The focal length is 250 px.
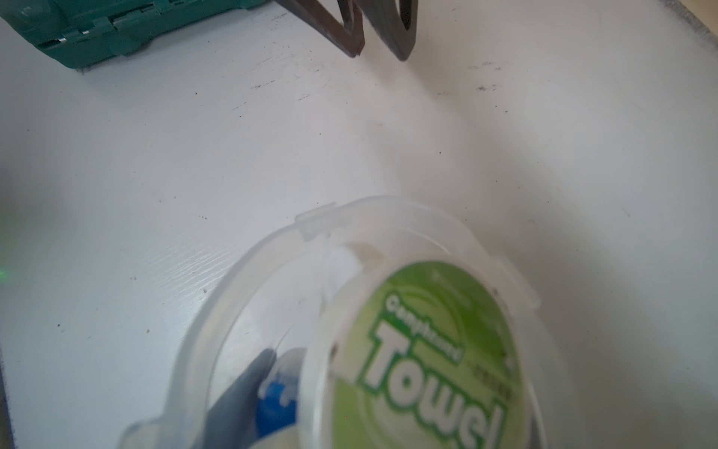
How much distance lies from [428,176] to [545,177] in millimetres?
106

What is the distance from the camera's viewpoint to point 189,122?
225mm

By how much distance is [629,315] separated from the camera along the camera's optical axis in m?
0.197

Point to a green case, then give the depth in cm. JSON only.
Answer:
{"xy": [97, 31], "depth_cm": 21.0}

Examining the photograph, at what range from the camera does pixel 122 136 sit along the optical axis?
0.219 m

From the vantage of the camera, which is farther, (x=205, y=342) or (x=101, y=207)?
(x=101, y=207)

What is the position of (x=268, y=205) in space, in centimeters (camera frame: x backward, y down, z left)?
(-20.8, -1.2, 7.9)

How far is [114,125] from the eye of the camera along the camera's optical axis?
0.727 feet

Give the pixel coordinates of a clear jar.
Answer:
(310, 225)

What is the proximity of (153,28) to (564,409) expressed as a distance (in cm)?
44.6

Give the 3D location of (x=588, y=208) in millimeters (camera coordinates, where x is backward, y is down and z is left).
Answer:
(-219, -9, -195)

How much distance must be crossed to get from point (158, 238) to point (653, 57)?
508 mm

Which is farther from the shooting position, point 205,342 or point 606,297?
point 606,297

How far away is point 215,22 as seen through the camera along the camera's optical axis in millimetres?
254

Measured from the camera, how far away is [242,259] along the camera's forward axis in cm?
19.6

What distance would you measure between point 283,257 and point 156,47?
0.235m

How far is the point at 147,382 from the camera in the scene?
17.4 centimetres

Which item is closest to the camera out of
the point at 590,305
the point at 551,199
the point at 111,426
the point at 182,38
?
the point at 111,426

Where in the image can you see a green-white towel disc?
[427,350]

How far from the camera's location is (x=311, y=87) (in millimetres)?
239
